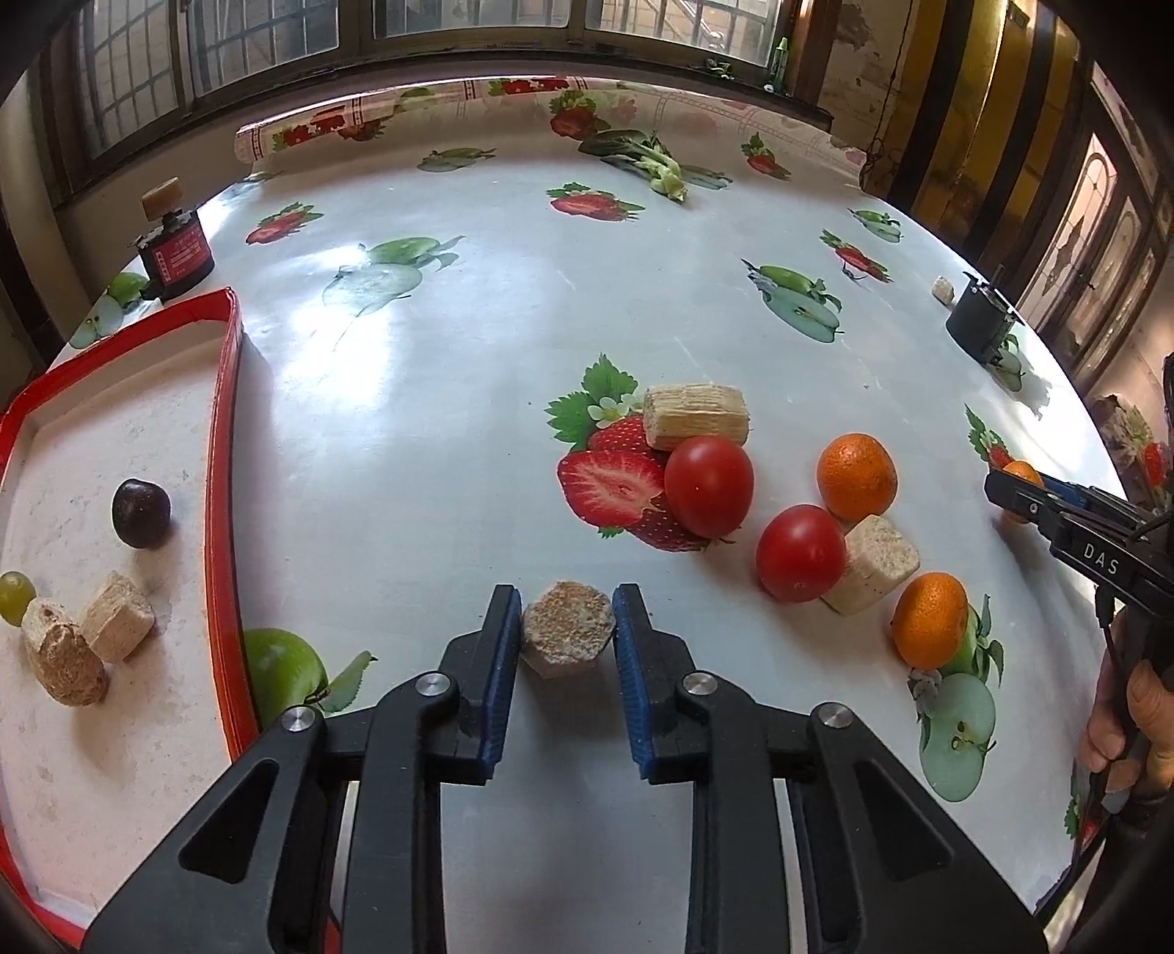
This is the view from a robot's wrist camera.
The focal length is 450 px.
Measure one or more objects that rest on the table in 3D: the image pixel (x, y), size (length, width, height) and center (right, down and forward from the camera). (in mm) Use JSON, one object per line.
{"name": "red tomato", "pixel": [801, 554], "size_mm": [28, 25, 28], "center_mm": [68, 28, 136]}
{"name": "red tomato", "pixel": [709, 479], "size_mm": [28, 27, 26], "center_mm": [39, 6, 149]}

